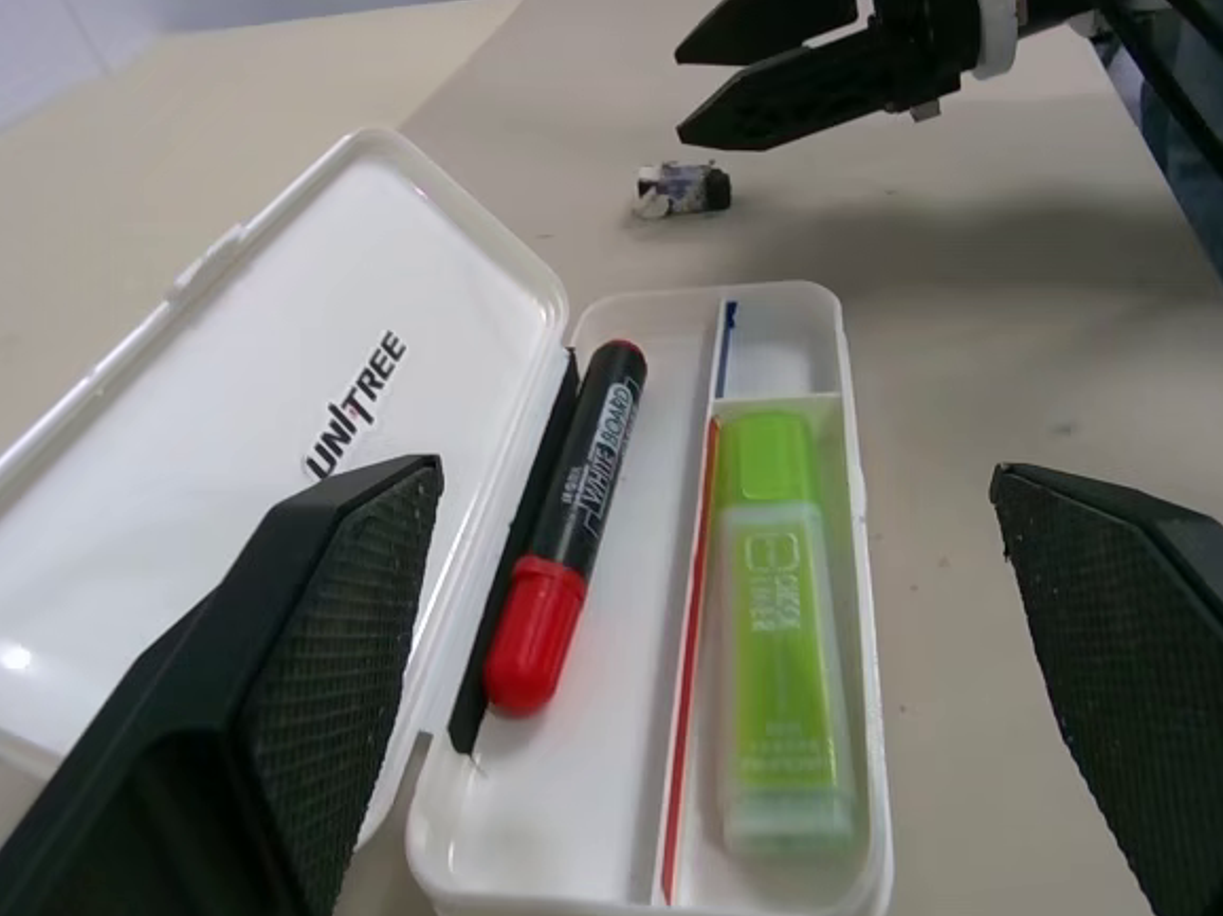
1. Can I get the width of the green marker at (788, 800)? A rough figure will do.
2 cm or so.
2. Depth-wise, which is further back, the green marker at (788, 800) or the red marker at (525, 658)?
That would be the red marker.
3. how far between the red marker at (525, 658) and the green marker at (788, 800)
A rough figure will do.
6 cm
